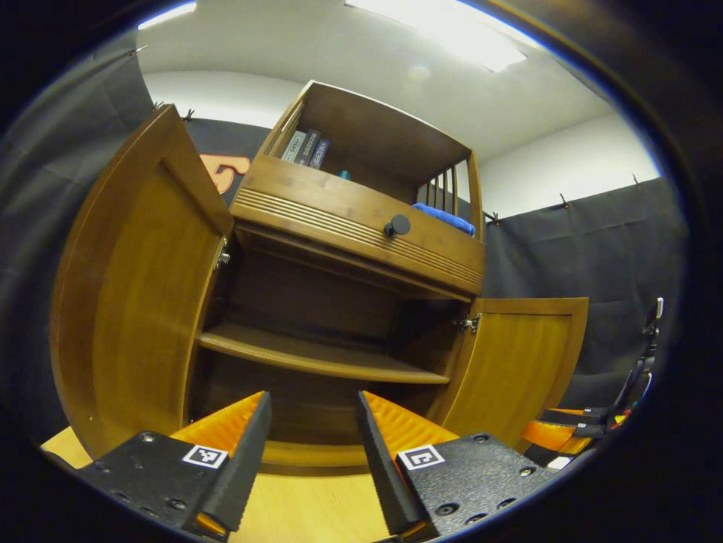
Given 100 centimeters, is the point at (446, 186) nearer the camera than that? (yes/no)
yes
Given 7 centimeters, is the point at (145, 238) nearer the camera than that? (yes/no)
no
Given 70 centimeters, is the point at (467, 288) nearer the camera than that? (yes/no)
yes
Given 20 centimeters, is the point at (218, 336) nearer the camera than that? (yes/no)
no
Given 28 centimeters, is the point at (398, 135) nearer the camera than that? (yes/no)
no
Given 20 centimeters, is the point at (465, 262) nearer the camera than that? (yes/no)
no
